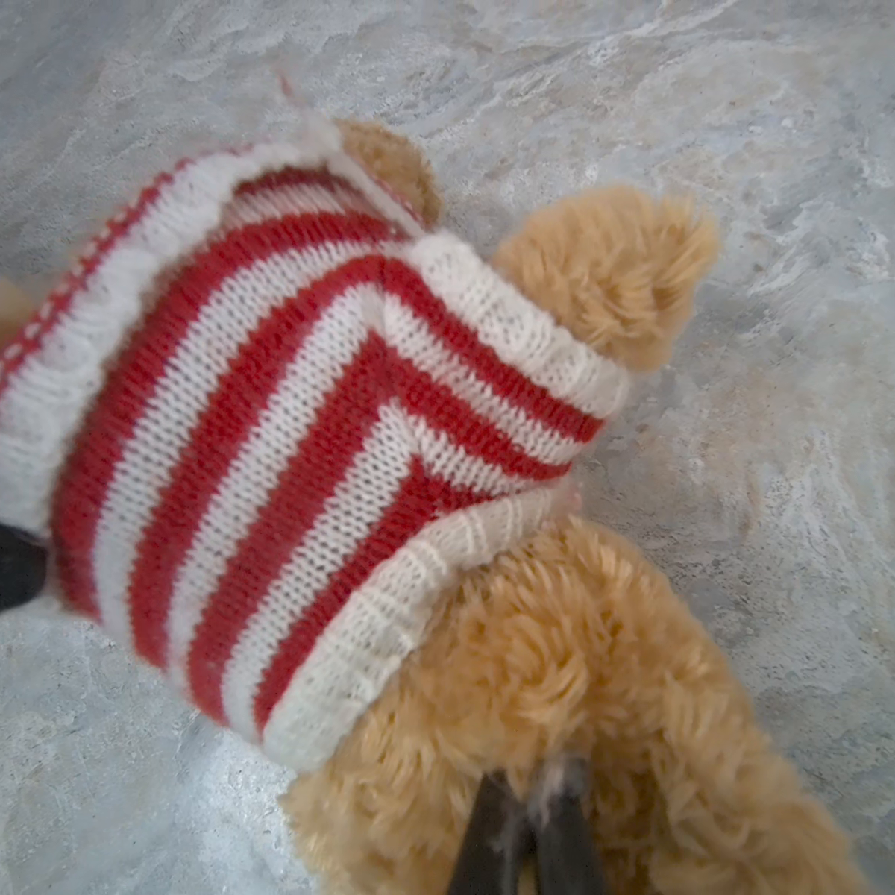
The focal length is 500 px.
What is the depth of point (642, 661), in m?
0.09
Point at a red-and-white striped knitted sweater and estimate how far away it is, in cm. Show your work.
Position in the image: (284, 415)
Opposite edges: (108, 632), (443, 233)
Apparent size = sqrt((443 - 108)^2 + (632 - 233)^2) = 521 px
True size ≈ 9.8 cm
Depth = focal length * true size / apparent size = 500 * 9.8 / 521 = 9.4 cm
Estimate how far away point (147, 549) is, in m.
0.09
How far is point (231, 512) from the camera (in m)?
0.09
